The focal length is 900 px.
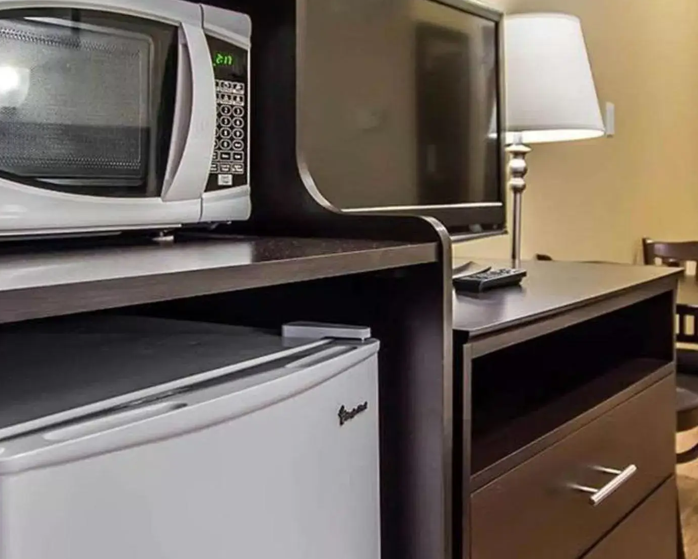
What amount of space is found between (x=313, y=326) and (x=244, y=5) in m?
0.41

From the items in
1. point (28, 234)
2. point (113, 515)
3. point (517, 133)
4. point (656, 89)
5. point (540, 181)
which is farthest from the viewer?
point (656, 89)

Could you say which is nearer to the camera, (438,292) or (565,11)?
(438,292)

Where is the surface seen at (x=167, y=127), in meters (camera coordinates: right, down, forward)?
(-0.19, -0.16, 0.94)

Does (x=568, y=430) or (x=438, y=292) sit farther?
(x=568, y=430)

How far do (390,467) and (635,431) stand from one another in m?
0.70

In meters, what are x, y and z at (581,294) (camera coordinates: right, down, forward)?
(0.36, 0.02, 1.41)

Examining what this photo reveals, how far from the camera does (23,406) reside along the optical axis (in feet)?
2.29

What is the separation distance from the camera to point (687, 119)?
3.90 metres

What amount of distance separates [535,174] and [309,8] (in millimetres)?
1371

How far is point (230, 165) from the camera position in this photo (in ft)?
3.37

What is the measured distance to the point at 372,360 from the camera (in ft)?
3.17

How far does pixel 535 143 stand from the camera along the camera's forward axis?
8.08ft

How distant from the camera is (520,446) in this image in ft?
4.10

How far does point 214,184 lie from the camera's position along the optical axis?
1.00 m

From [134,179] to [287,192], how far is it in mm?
233

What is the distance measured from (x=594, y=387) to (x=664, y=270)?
1.12 ft

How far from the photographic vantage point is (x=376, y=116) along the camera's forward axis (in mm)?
1543

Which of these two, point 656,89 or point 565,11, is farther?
point 656,89

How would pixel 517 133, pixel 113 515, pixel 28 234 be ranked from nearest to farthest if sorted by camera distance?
pixel 113 515 < pixel 28 234 < pixel 517 133

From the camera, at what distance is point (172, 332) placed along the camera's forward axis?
1.03 meters

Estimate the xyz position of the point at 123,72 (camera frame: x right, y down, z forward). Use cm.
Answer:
(-23, -21, 90)

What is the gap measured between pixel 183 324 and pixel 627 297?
80cm
